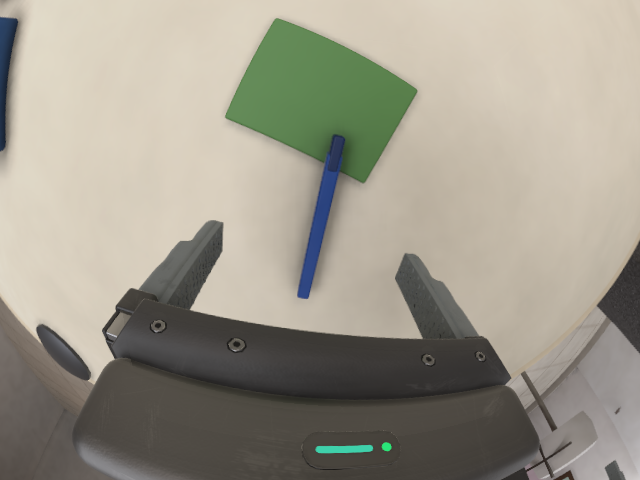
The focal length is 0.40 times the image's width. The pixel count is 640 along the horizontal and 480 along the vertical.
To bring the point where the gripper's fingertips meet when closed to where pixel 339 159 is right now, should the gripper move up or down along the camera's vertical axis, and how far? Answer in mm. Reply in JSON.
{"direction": "up", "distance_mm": 58}

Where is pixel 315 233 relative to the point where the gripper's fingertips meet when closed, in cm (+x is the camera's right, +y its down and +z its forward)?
(0.0, -1.2, 2.9)

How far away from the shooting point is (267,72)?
14.1 centimetres

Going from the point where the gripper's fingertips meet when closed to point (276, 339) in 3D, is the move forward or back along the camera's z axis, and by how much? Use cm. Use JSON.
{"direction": "back", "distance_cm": 9.3}

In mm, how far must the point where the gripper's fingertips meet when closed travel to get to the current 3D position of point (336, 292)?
84

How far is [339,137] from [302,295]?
4.99 inches

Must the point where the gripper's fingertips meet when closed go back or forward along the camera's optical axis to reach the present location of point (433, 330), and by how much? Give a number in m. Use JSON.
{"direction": "back", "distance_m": 0.045}

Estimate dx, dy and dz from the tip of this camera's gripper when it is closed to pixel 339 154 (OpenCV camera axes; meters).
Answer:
(0.015, -0.061, 0.002)

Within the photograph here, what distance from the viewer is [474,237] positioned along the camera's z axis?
0.667ft

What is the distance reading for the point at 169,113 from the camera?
15.2 cm

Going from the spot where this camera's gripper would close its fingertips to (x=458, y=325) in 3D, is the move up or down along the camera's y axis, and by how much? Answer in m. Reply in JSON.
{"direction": "down", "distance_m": 0.030}

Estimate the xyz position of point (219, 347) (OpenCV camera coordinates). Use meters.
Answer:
(-0.023, 0.025, 0.053)

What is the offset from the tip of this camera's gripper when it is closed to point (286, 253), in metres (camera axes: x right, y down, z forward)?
(-0.024, 0.004, 0.053)

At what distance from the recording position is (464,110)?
0.155m

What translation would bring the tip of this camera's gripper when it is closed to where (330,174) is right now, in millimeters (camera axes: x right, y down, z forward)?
(10, -49, 9)

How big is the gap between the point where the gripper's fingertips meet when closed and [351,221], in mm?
55

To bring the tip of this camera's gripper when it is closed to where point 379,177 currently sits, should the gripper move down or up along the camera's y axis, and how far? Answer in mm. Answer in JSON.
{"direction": "up", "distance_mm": 53}

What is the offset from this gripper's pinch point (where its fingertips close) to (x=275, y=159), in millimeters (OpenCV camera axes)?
(-28, -64, 20)
